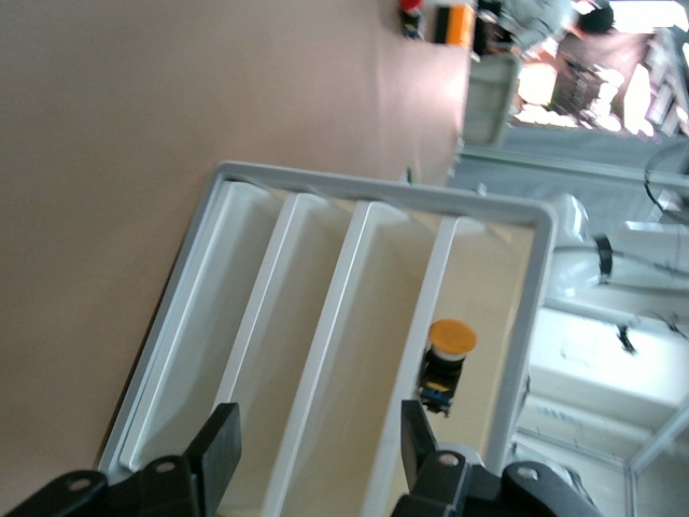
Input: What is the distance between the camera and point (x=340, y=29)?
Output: Approx. 21.7 in.
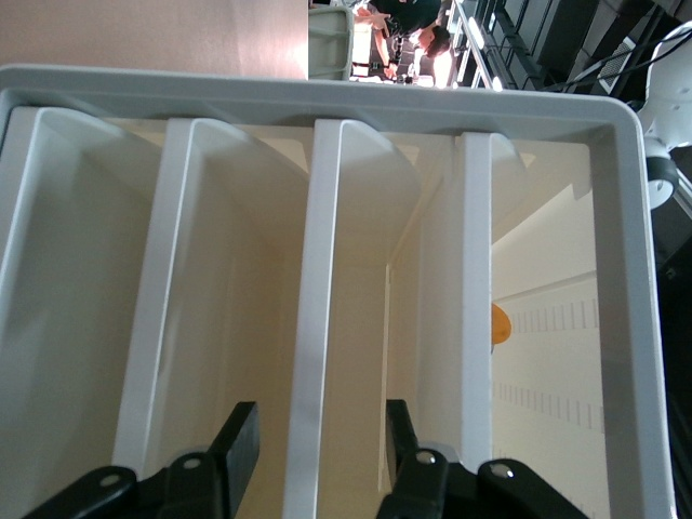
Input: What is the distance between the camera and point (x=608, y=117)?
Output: Approx. 7.3 in.
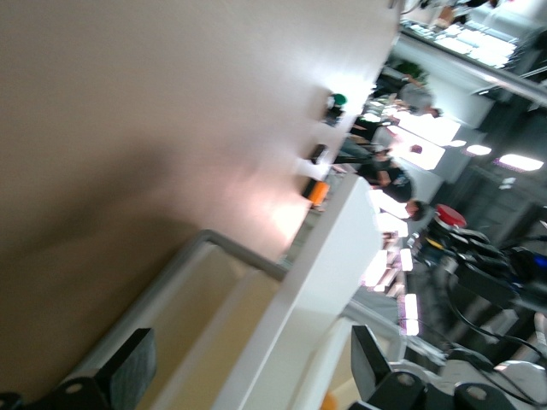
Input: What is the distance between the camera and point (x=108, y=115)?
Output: Approx. 7.9 in.
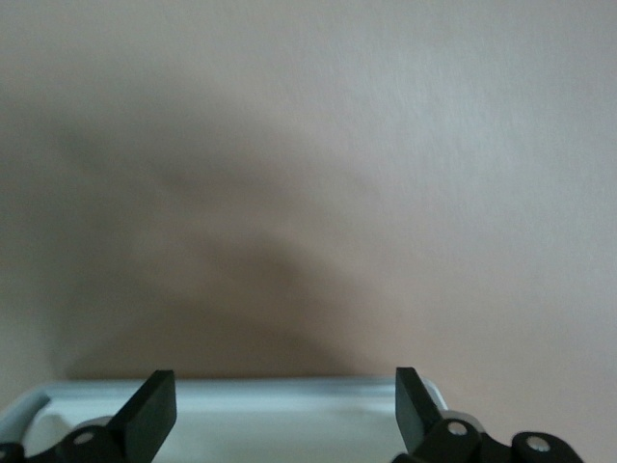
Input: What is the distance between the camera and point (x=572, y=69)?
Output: Approx. 8.1 in.
